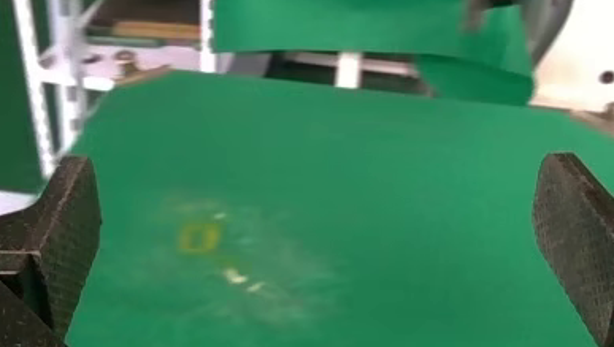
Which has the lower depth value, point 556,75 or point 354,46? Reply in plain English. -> I'd say point 354,46.
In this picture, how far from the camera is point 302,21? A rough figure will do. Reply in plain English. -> Around 5 feet.
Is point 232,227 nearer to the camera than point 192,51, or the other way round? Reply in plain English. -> That would be point 232,227.
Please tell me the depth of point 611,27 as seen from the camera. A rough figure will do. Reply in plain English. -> Looks like 7 feet.
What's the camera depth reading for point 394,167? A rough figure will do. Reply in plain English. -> Around 2 feet.
